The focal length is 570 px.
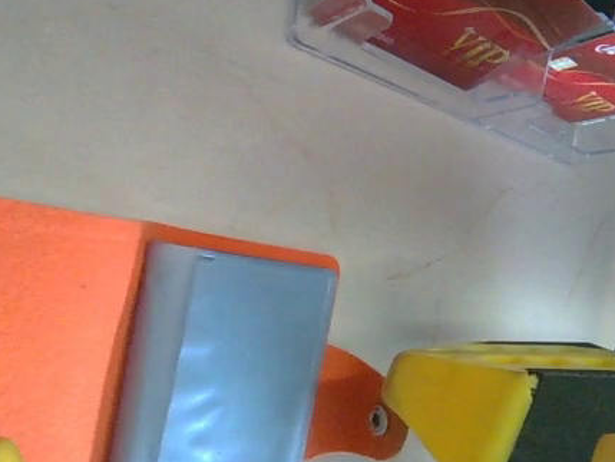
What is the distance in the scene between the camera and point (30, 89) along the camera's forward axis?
0.125 m

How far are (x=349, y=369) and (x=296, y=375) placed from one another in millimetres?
31

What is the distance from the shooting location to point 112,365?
5.62 inches

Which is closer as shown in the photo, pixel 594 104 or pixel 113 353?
pixel 113 353

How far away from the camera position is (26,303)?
0.127m

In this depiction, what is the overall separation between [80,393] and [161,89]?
0.262 feet

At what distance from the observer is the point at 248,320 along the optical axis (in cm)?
16.3

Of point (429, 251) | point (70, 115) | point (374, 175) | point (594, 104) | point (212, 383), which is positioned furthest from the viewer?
point (594, 104)

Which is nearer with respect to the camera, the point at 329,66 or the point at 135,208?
the point at 135,208

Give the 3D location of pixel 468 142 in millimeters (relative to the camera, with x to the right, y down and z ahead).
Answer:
(67, -37, 239)

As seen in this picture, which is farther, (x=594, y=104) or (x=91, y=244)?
(x=594, y=104)

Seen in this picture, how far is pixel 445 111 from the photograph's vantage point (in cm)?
22.7

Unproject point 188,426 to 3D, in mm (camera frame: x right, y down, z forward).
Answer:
(-33, 54, 152)

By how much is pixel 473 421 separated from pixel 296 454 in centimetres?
6.8

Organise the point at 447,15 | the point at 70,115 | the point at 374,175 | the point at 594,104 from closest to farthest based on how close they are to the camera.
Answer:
the point at 70,115 → the point at 447,15 → the point at 374,175 → the point at 594,104

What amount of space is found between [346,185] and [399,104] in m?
0.039

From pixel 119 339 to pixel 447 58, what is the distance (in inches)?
5.83

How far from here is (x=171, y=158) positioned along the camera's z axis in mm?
150

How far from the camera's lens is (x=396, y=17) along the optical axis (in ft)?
0.592

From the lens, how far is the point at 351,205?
19.7cm

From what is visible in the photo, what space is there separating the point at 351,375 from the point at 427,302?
5.2 cm

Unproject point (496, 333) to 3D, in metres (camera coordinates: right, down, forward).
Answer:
(0.092, 0.050, 0.273)

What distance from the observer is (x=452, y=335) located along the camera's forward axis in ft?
0.814
